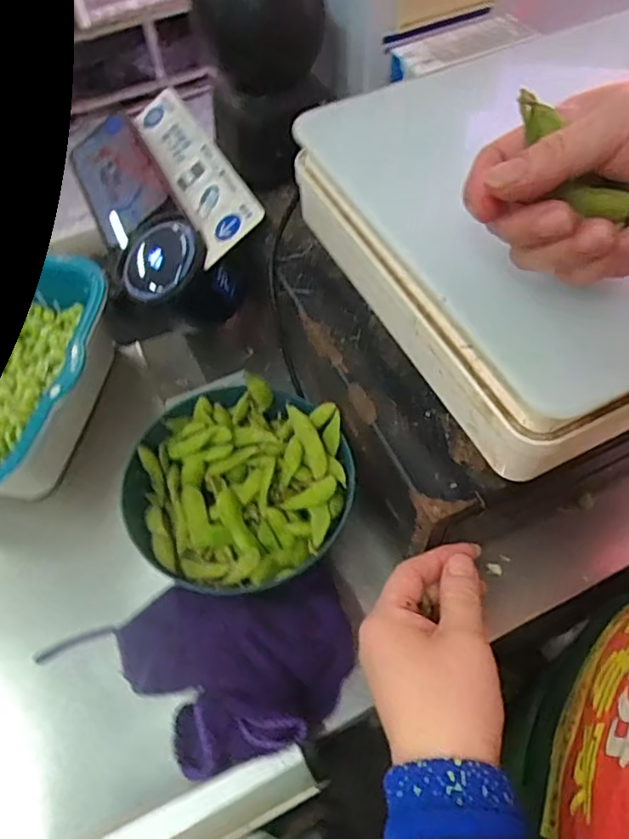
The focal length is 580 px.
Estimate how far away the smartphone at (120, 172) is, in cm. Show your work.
Edges: (123, 112), (109, 250)
Actual size across the line of sight ≈ 12.5 cm
Apparent size = sqrt((123 - 109)^2 + (250 - 112)^2) = 139 px
Depth = focal length * actual size / apparent size = 580 * 12.5 / 139 = 52.2 cm
